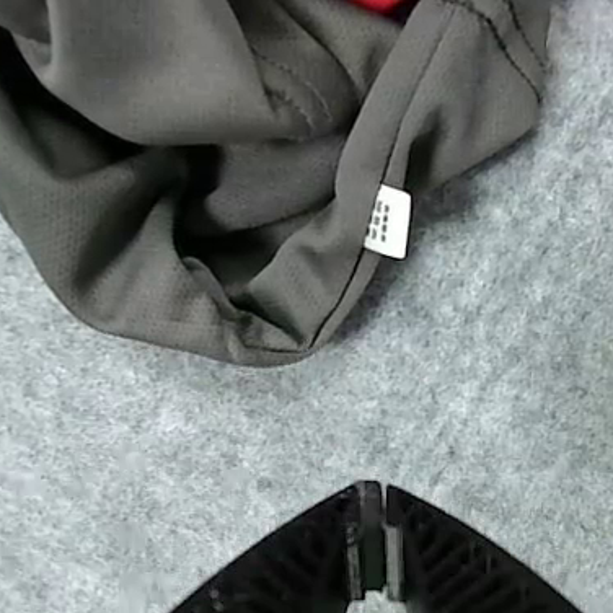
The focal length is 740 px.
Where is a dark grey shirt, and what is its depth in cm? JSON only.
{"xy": [238, 163], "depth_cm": 18.8}
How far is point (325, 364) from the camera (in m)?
0.208
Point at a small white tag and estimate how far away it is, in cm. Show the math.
Location: (387, 220)
Edges: (383, 255), (400, 191)
Apparent span = sqrt((400 - 383)**2 + (255 - 191)**2) = 66 px
True span ~ 1.5 cm
Depth = focal length * true span / apparent span = 740 * 1.5 / 66 = 16.8 cm
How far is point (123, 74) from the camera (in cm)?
14.6
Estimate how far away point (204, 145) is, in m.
0.191
